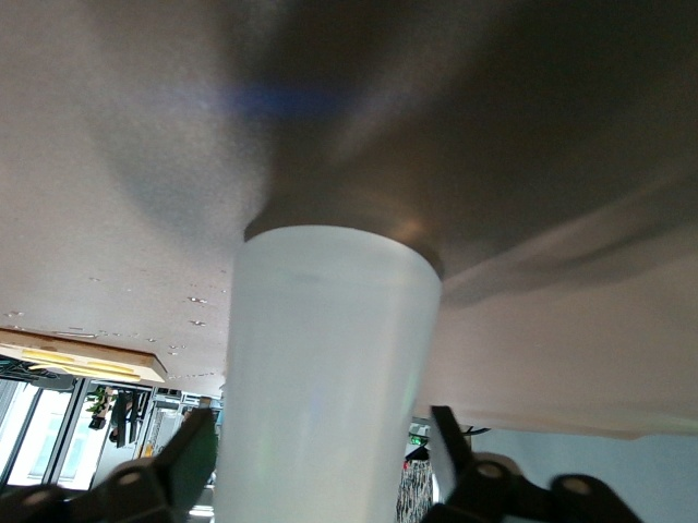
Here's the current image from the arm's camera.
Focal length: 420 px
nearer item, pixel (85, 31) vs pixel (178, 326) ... Pixel (85, 31)
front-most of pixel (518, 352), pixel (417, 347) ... Pixel (417, 347)
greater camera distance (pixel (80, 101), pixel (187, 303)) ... Pixel (187, 303)
